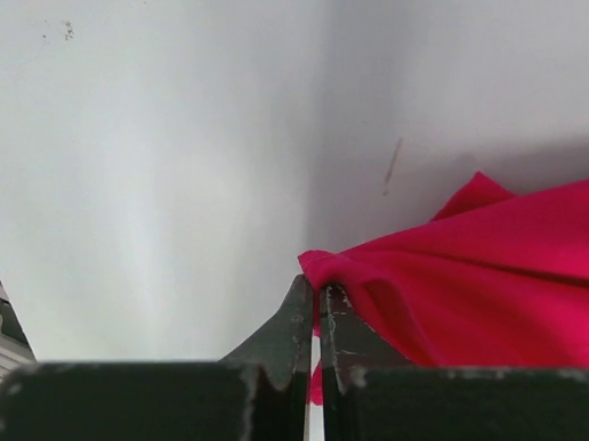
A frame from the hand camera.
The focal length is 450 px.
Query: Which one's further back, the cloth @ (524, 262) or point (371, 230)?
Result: It would be point (371, 230).
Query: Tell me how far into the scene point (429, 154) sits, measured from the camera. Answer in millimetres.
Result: Roughly 154 millimetres.
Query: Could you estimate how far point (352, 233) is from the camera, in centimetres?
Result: Point (352, 233) sits about 18.8 centimetres away.
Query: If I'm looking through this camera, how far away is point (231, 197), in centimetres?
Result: 20.3 centimetres.
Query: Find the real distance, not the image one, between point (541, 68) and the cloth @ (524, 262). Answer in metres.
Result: Looks like 0.060 metres.
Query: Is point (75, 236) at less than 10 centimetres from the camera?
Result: No
